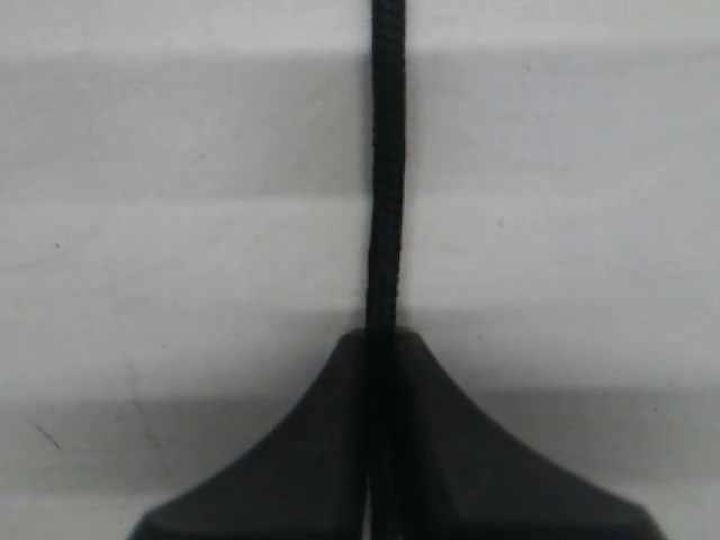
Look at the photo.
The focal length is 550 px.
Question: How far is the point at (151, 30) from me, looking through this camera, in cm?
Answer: It's about 10.3 cm away.

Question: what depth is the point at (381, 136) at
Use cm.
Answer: It's 10.7 cm away.

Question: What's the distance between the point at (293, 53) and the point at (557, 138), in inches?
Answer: Estimated: 2.1 in.

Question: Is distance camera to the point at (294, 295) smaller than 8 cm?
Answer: no

